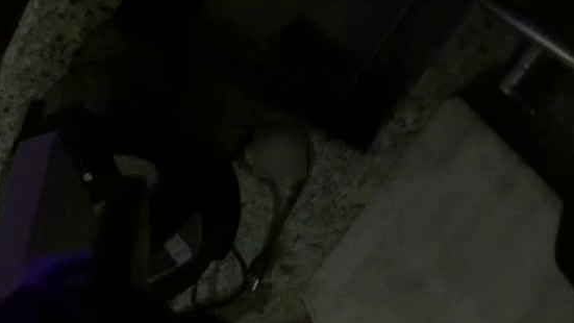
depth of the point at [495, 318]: 84 centimetres.
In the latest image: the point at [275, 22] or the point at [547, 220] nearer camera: The point at [547, 220].
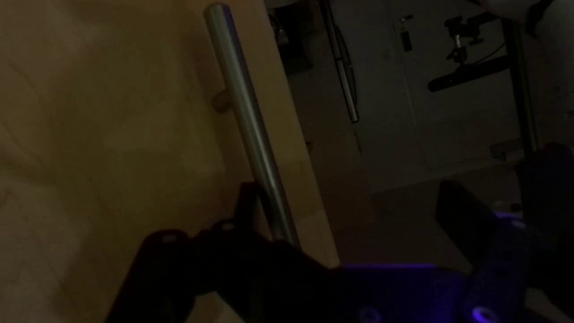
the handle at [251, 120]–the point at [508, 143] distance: 357 centimetres.
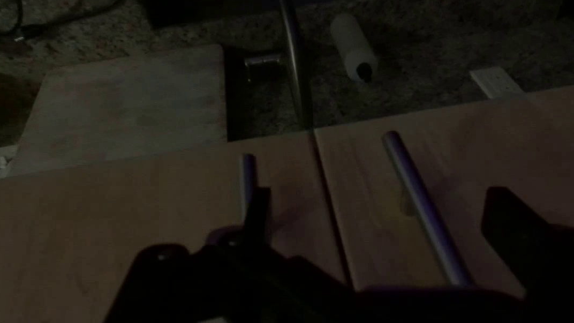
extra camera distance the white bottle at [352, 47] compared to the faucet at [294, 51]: 21 centimetres.
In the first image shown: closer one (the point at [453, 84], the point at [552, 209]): The point at [552, 209].
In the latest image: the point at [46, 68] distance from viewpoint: 87 centimetres.
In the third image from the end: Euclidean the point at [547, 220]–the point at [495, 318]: 12 centimetres.
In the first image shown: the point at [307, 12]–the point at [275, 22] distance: 5 centimetres.
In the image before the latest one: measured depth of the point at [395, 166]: 326 centimetres.
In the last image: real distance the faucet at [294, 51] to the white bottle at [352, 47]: 25 centimetres.
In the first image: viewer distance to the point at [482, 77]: 102 centimetres.
